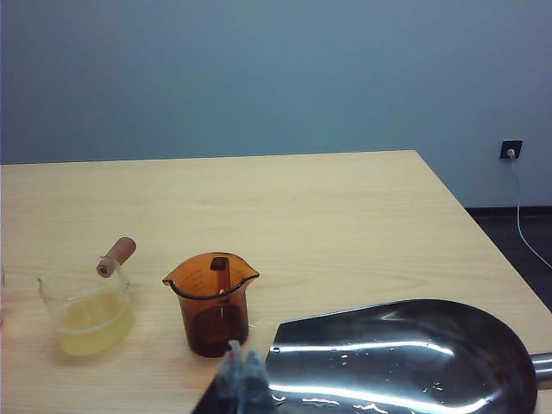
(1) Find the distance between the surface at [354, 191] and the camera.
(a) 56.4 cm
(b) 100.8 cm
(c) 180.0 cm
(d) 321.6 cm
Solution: (a)
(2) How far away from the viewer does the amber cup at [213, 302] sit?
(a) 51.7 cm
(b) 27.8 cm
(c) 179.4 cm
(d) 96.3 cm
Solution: (b)
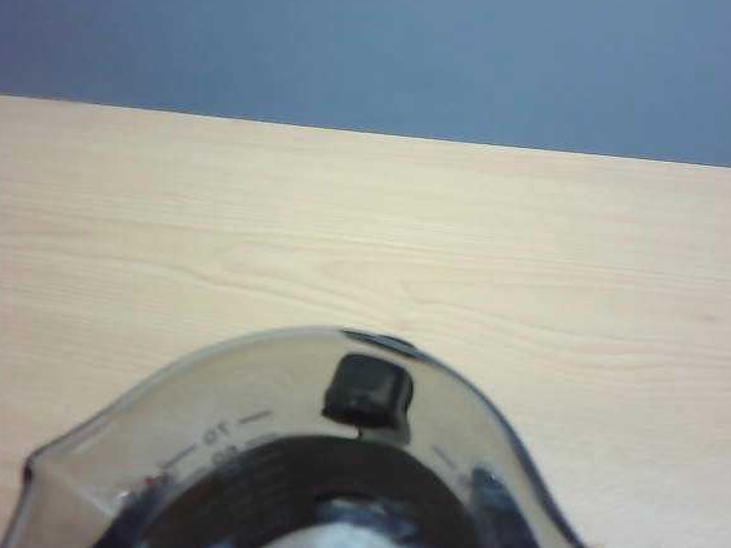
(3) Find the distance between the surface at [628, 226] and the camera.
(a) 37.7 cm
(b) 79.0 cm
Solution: (a)
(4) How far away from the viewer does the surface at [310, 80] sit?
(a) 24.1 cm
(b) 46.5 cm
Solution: (b)
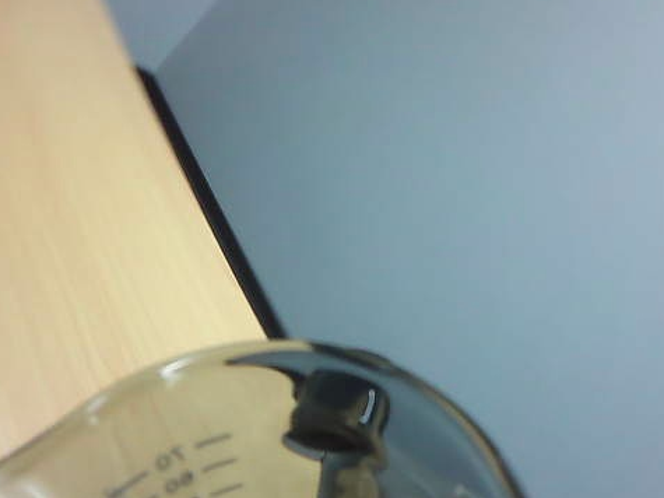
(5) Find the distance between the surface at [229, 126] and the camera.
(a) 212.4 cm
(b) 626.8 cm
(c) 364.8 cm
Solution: (a)
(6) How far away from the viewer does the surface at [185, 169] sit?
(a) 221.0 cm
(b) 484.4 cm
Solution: (a)
